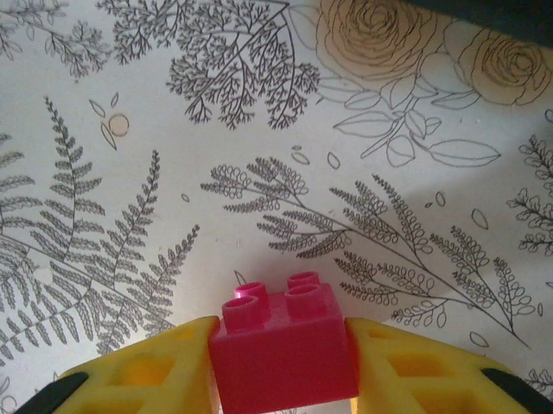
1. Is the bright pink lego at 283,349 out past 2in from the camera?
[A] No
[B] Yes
[B] Yes
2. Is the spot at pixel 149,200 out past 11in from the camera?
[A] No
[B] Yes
[A] No
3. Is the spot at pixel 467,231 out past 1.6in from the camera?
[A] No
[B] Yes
[B] Yes
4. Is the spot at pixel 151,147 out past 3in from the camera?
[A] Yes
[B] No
[A] Yes
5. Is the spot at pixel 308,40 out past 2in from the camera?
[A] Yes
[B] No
[A] Yes
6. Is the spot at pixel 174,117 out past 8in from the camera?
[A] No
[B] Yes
[A] No
